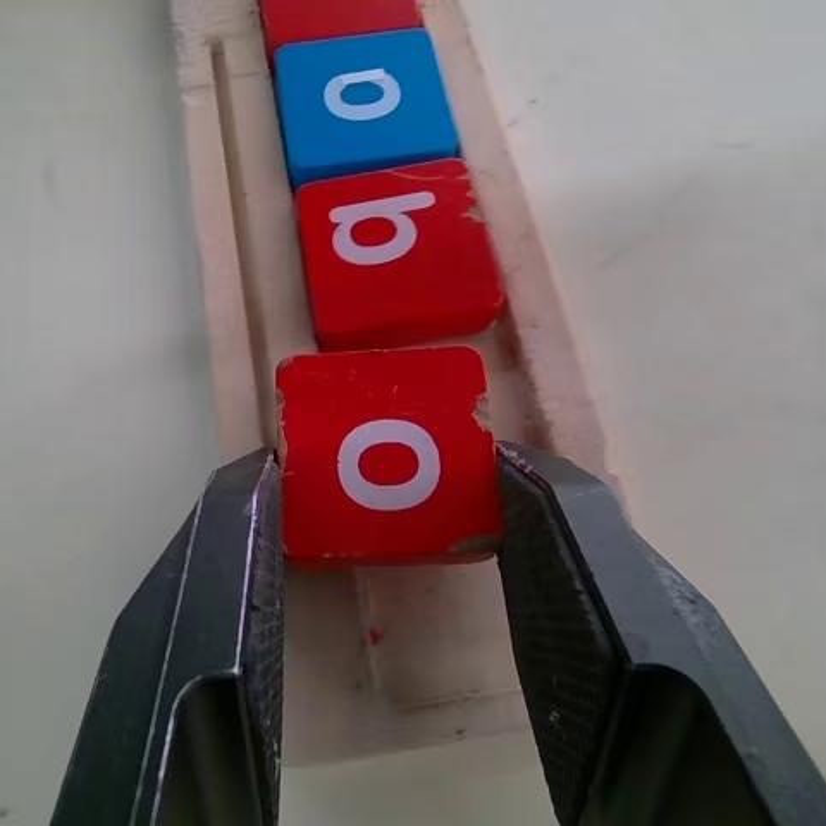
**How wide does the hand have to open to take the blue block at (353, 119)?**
~3.1 centimeters

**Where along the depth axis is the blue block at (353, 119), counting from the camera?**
~12.5 centimeters

